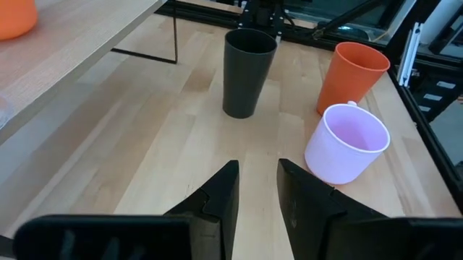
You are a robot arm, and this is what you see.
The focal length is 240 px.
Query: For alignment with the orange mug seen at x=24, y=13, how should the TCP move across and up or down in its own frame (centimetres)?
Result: 21.2 to the left, 8.7 up
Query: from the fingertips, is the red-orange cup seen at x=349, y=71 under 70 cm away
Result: yes
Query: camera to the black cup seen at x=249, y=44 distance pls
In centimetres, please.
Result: 37.3
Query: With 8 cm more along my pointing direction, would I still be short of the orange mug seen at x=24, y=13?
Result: yes
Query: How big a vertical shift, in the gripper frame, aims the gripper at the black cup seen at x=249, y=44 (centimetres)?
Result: 6.1 up
